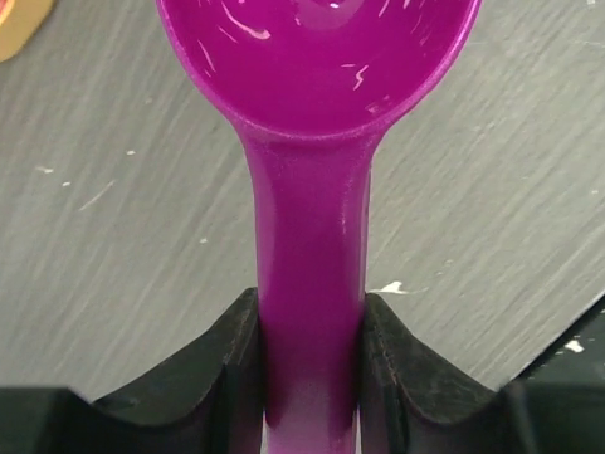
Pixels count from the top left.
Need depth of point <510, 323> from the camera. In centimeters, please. about 33.5cm
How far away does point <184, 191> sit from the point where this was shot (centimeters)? about 35.5cm
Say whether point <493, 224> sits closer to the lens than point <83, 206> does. yes
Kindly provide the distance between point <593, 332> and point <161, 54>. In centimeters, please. about 31.0cm
